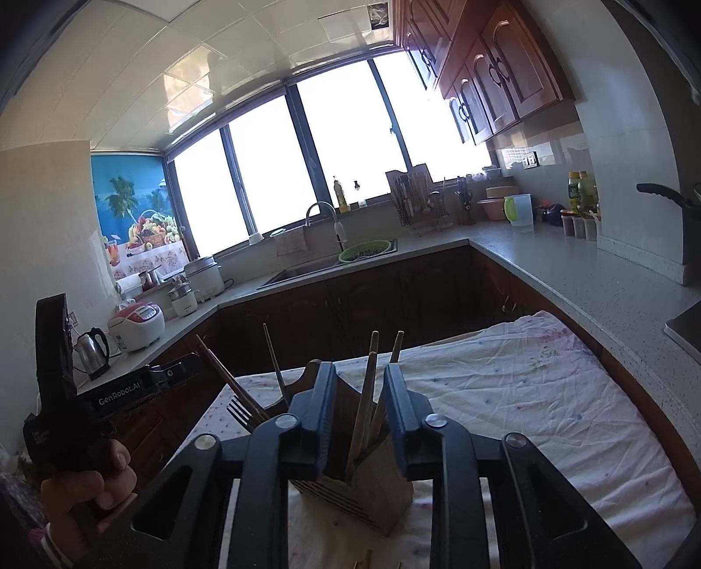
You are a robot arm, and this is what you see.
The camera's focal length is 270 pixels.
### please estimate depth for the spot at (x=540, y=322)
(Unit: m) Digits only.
0.45

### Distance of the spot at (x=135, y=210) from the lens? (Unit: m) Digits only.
1.50

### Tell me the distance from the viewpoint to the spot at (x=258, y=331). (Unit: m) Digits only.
1.49

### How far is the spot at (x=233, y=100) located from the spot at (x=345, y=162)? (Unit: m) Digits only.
1.16

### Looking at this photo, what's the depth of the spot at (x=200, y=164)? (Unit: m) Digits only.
1.89

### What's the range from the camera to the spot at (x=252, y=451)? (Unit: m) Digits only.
0.06

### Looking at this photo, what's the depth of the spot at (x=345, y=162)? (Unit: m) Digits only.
1.78

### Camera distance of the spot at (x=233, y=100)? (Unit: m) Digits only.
1.61

